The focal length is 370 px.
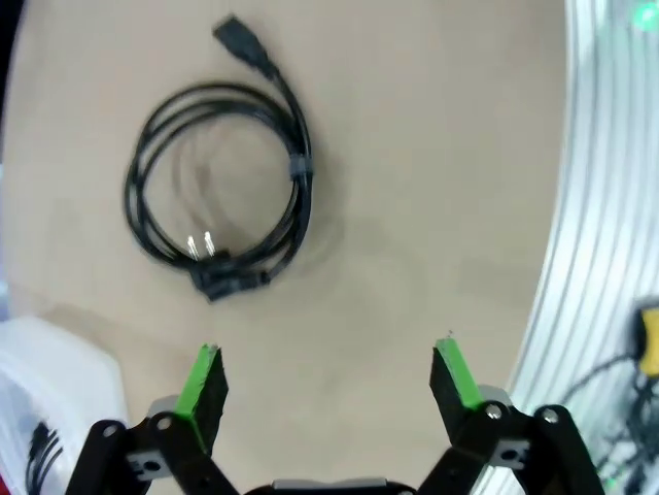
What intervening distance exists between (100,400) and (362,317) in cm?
26.7

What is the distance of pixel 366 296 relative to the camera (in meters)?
0.29

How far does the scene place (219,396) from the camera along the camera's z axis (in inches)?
5.32

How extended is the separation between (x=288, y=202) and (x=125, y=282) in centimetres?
19.3

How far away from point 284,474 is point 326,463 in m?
0.05

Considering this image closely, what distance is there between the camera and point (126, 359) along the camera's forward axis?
13.57 inches

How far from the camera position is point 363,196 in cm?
27.1

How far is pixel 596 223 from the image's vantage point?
1.220ft

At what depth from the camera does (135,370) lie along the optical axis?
0.34m

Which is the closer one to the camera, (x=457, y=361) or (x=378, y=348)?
(x=457, y=361)

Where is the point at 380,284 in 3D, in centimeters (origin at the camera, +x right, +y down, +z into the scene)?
(4.0, 2.3, 28.2)

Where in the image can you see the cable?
(221, 190)

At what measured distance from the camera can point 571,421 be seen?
0.09m

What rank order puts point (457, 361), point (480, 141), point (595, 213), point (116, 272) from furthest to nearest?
point (595, 213) → point (116, 272) → point (480, 141) → point (457, 361)

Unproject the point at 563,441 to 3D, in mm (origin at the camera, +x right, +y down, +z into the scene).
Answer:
(66, 53, 80)

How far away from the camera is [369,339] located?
292 mm

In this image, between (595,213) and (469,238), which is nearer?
(469,238)

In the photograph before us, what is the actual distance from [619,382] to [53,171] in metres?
0.78
